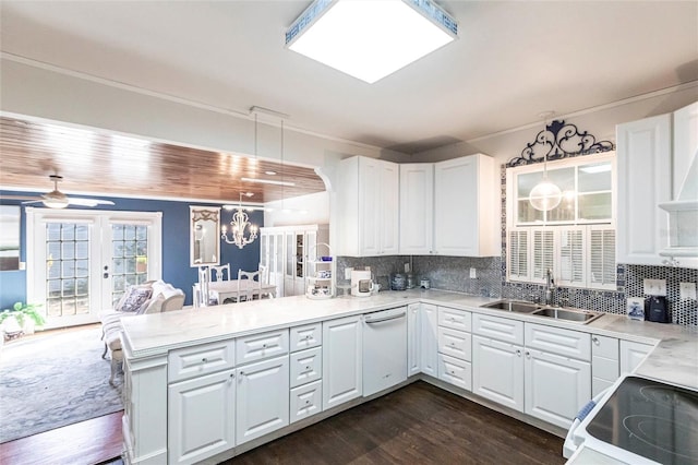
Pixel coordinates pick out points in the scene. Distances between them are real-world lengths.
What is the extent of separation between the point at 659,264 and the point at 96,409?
15.3ft

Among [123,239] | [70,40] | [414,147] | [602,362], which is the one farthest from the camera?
[123,239]

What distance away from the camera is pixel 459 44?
1.86 metres

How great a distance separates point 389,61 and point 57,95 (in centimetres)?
209

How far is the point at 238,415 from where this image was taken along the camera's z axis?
228 cm

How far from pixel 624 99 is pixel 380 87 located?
1.95 meters

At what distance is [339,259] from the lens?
3.73 meters

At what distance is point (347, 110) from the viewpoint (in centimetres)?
285

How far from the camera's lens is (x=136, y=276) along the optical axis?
6738 mm

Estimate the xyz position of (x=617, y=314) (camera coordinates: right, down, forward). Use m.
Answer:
(2.15, 0.66, 2.70)

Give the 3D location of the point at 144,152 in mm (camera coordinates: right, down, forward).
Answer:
(-1991, -781, 3283)

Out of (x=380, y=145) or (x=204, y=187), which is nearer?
(x=380, y=145)

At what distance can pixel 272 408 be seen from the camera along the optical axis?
8.02 ft

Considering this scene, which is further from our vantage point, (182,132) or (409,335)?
(409,335)

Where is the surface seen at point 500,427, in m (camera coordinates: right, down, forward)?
(1.20, 1.54, 2.68)

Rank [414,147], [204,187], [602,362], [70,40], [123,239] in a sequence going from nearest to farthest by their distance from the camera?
[70,40] → [602,362] → [414,147] → [204,187] → [123,239]

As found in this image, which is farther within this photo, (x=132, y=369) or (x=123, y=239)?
(x=123, y=239)

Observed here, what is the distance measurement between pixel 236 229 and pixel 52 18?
4.17 m

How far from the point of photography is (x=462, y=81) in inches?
90.9

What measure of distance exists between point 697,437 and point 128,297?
6118 millimetres

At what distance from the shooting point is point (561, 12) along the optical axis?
1.61 m

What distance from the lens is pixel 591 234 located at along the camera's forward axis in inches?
113

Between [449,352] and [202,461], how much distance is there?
86.4 inches
